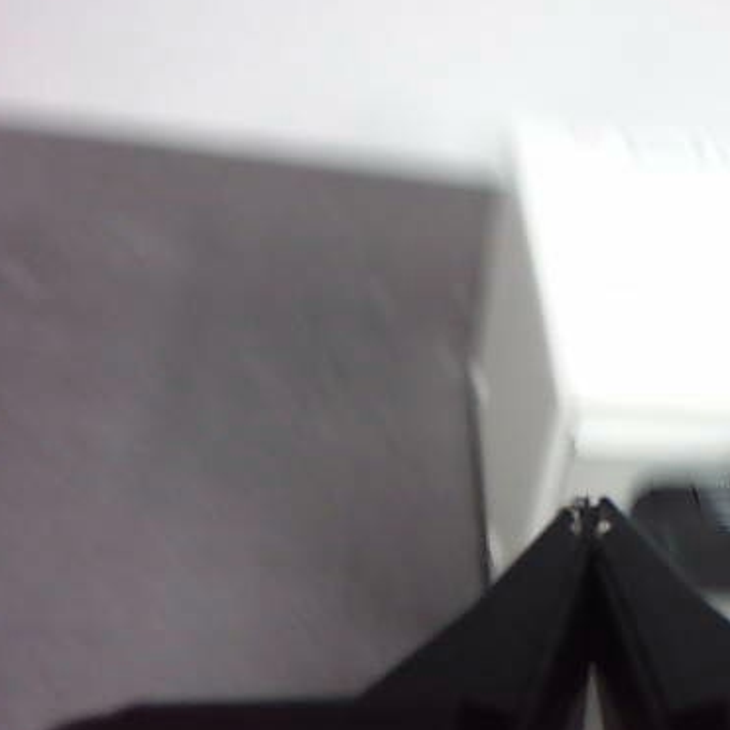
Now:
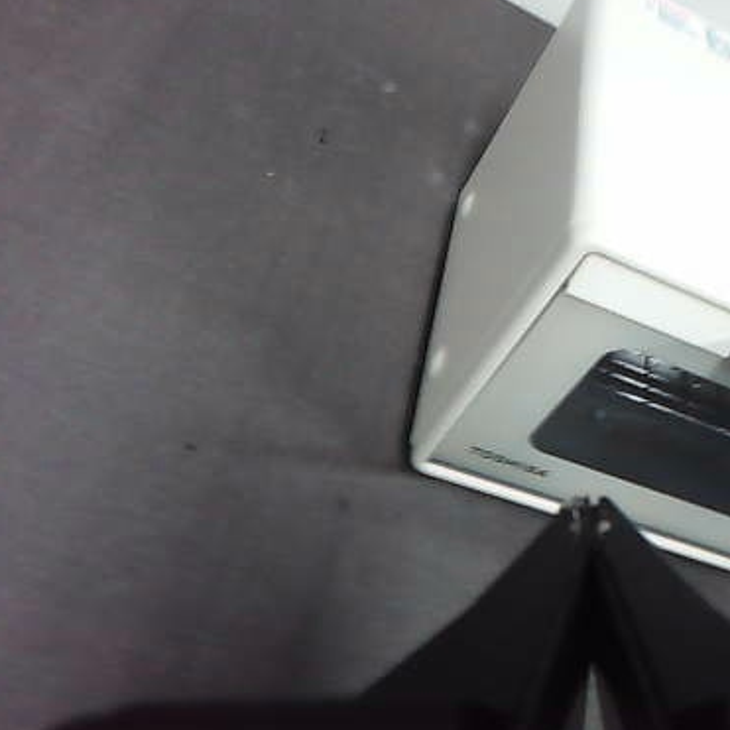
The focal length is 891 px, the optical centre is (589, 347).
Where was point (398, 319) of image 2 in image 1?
[448, 514]
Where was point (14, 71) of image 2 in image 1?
[47, 409]
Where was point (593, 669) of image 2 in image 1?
on the gripper
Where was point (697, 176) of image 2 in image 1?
[663, 302]
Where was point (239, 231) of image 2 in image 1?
[280, 483]
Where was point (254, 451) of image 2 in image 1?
[348, 690]
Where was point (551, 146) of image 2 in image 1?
[526, 319]
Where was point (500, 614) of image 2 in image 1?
on the gripper
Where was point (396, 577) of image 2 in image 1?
out of view
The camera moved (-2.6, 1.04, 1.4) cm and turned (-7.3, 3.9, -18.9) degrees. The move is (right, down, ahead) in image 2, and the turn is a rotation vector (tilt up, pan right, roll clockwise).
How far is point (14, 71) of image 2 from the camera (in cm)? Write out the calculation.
Match in image 1: (47, 409)
Lens distortion: small
Corrected for the turn = (47, 409) rotated by (7.3, -3.9, 18.9) degrees = (-17, 98)
Disparity in x = -17 - 14 = -31 px
Pixels from centre = -17 - 589 = -606 px
Depth = (focal length * move right - pixels from centre * move ahead) / disparity = (891 * (-2.6) - (-606) * 1.4) / (-31) = (-2316.6 - (-848.4)) / (-31) = -1468.2 / (-31) = 47.4 cm
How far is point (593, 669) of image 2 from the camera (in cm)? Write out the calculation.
Match in image 1: it moves with the camera, so can't triangulate
Estimated depth: about 12.1 cm
